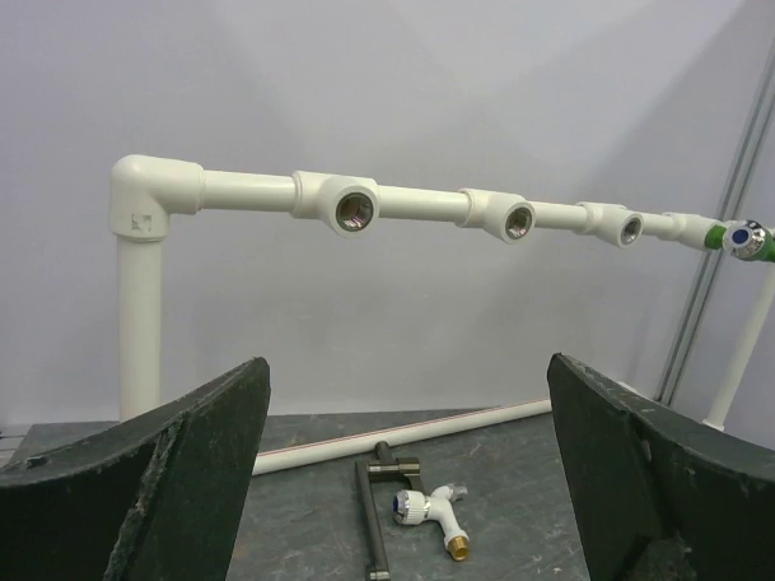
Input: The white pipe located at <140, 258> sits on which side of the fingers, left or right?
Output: Left.
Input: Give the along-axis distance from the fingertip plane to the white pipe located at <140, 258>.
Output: 5.5 inches.
